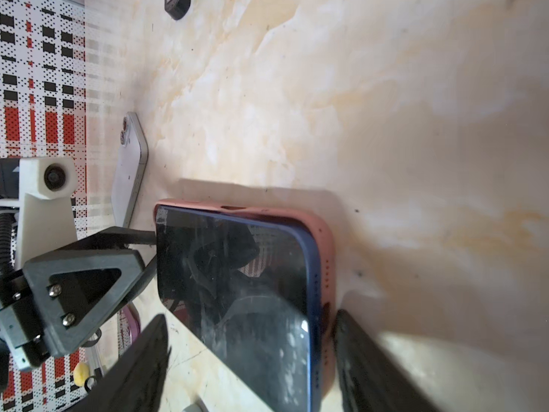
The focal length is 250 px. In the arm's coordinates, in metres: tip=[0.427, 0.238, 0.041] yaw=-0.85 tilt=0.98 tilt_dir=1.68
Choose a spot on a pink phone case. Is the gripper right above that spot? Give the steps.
Pink phone case: pixel (323, 259)
Spot straight below the gripper: (268, 319)
Error right in the picture ≈ 0.022 m
Error up in the picture ≈ 0.026 m
Picture right, in the arm's axes = (cos(yaw), sin(yaw)) = (cos(-0.85), sin(-0.85)) = (0.660, -0.751)
Picture up, in the arm's axes = (-sin(yaw), cos(yaw)) = (0.751, 0.660)
Move = error right × picture right + error up × picture up = 0.022 × (0.660, -0.751) + 0.026 × (0.751, 0.660) = (0.034, 0.001) m
Goal = tip + move = (0.427, 0.238) + (0.034, 0.001) = (0.461, 0.239) m
Distance to move = √(0.034² + 0.001²) = 0.034 m
Lined up (within 0.02 m)? 0.034 ≥ 0.02, so no
